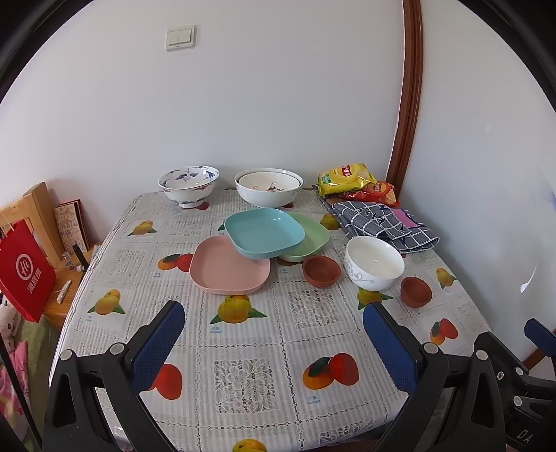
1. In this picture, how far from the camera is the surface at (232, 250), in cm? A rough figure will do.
Looks like 43 cm.
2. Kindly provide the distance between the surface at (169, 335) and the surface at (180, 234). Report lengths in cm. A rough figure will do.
Around 43 cm.
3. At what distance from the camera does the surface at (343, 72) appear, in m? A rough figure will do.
Roughly 0.53 m.
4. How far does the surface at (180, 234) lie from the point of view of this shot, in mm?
Depth: 478 mm.
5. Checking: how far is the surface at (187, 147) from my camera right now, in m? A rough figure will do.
Estimated at 0.61 m.
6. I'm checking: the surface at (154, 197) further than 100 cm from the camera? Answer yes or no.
No
